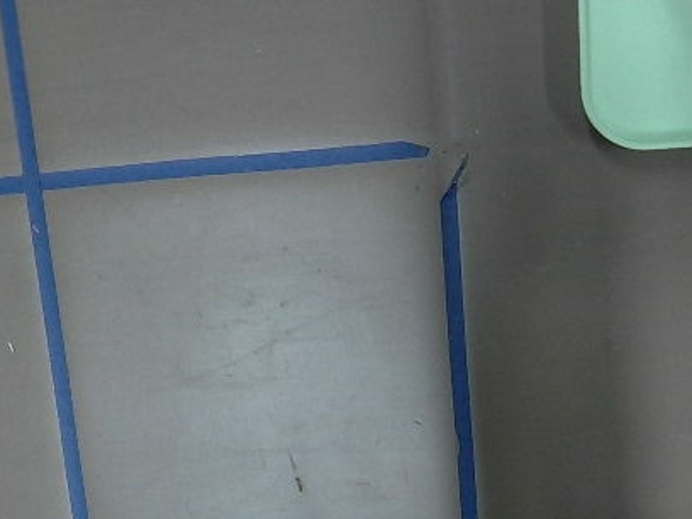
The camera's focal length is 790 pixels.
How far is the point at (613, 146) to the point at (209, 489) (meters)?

0.317 meters

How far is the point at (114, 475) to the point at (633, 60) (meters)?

0.395 meters

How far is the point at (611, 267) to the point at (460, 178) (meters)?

0.101 meters

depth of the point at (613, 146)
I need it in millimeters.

That's 441 millimeters.

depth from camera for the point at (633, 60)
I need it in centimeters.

I'd estimate 43.5 centimeters.

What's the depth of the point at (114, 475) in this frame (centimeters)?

It's about 49.8 centimeters away.

